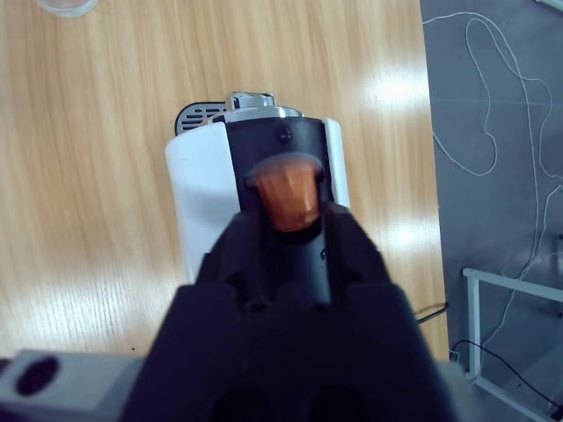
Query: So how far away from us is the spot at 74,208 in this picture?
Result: 267 millimetres or so.
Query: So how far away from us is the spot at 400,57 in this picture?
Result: 413 millimetres or so.
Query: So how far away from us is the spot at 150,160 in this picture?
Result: 292 millimetres or so.
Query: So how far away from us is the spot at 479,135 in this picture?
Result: 1599 millimetres or so.
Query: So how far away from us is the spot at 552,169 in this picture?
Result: 1957 millimetres or so.
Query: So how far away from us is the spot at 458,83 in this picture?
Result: 1503 millimetres or so.
